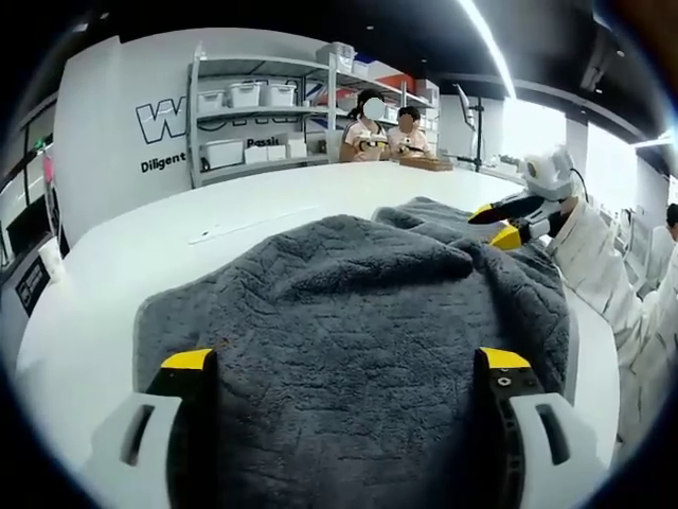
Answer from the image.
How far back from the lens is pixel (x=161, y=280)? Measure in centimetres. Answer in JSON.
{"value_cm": 20.5}

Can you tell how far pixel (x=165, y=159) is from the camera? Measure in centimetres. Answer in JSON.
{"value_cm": 163.9}

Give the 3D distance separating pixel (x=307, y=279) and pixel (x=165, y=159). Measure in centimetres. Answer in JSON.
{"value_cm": 254.4}

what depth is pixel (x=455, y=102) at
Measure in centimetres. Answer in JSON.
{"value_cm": 422.8}

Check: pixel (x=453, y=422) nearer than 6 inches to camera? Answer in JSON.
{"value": true}

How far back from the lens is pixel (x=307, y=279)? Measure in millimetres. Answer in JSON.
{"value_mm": 197}

